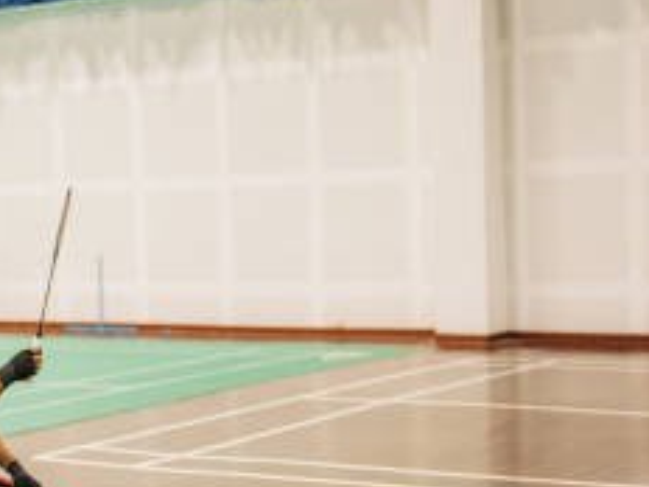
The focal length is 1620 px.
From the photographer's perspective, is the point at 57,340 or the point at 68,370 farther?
the point at 57,340

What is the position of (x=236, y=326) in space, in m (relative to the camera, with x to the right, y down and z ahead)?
(-0.93, 0.87, 17.05)

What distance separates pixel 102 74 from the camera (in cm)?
1773

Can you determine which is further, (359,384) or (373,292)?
(373,292)

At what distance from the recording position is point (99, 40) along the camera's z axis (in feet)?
58.2

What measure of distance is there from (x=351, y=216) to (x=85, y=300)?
3.47 meters

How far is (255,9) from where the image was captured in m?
16.8

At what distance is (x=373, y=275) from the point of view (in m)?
16.2

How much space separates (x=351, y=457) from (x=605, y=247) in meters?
6.32

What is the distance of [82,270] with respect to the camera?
18.0 m

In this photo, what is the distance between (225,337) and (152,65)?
9.88 feet

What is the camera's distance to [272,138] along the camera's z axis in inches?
658

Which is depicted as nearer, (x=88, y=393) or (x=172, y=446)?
(x=172, y=446)

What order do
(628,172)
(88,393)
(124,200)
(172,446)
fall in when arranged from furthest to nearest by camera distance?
(124,200) > (628,172) > (88,393) > (172,446)

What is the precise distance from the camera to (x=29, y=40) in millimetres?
18188

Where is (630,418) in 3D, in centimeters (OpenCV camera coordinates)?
(197, 113, 1057)

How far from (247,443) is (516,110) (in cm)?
638

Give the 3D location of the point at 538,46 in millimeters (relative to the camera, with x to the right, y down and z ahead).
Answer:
(1955, -1800, 15254)

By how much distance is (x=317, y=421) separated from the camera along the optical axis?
35.6ft

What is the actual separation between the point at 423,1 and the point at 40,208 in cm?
506

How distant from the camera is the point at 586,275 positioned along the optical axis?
1516 centimetres

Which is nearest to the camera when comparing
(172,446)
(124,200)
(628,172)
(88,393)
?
(172,446)

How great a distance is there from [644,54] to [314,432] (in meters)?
6.04
